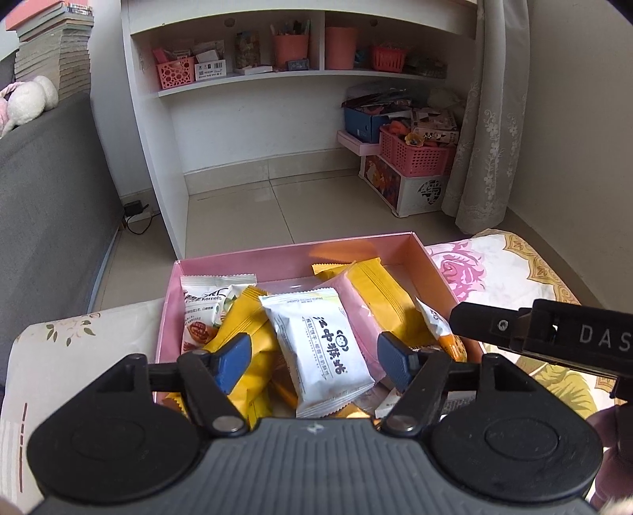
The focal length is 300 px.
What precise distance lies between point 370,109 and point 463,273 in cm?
76.3

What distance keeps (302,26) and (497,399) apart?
3.216 feet

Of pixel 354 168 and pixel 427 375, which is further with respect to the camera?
pixel 354 168

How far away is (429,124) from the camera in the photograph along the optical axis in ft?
2.382

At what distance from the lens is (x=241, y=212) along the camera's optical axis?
0.955 metres

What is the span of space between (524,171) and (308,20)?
811 mm

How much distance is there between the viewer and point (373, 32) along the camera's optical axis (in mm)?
767

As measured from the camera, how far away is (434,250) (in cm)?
34.7

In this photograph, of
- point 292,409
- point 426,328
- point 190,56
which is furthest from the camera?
point 190,56

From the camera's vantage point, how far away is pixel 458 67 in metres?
0.727

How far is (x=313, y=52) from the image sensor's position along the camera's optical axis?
2.287 feet

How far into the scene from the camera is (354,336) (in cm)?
20.1

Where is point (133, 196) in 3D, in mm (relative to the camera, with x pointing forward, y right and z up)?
(901, -655, 264)

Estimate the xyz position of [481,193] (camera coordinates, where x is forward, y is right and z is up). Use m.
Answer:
(0.698, 0.460, 0.208)

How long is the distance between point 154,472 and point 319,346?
14.3 cm

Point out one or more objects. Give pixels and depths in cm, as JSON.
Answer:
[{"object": "pink box", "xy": [253, 260], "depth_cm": 28.3}, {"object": "white packet", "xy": [317, 349], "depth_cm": 17.7}]

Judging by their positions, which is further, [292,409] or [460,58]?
[460,58]

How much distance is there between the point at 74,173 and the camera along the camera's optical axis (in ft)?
1.780
